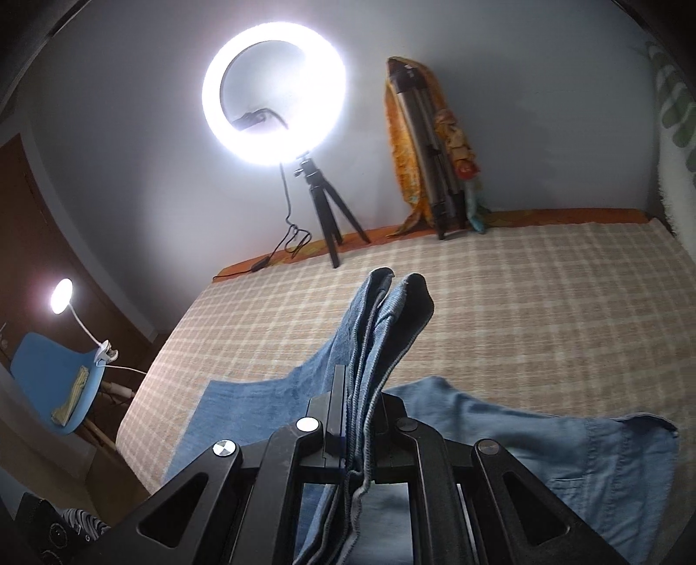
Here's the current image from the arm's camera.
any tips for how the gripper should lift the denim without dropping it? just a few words grip several layers firmly, lift slowly
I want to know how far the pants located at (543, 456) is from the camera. 14.1 centimeters.
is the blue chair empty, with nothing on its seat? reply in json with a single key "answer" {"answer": "no"}
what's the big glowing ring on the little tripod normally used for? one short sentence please it's used to give even lighting for photos or videos.
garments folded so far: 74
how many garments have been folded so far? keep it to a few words 74 garments
